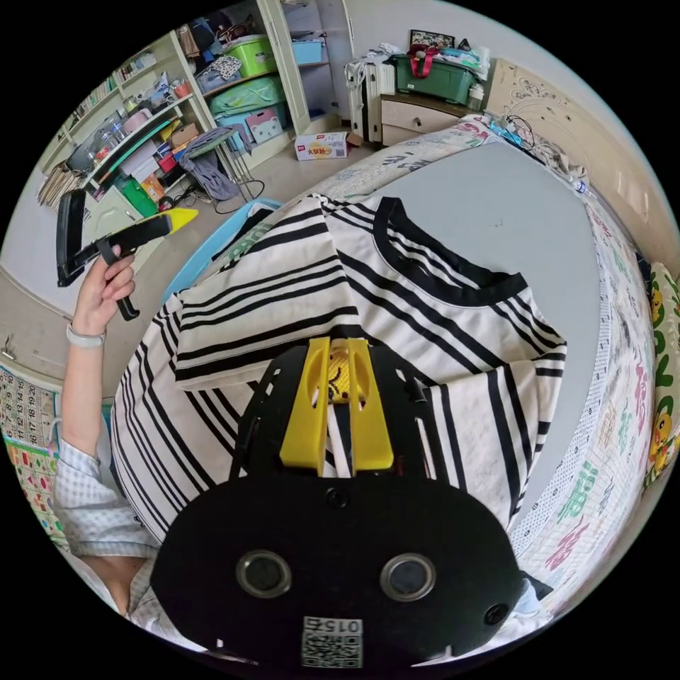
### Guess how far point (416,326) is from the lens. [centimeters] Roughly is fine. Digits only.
18

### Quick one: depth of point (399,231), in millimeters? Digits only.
221

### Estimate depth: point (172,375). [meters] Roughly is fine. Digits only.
0.20

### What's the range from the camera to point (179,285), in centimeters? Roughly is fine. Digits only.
55

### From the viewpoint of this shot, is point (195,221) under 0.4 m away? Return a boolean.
false

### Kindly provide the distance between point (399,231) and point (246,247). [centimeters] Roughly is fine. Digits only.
22

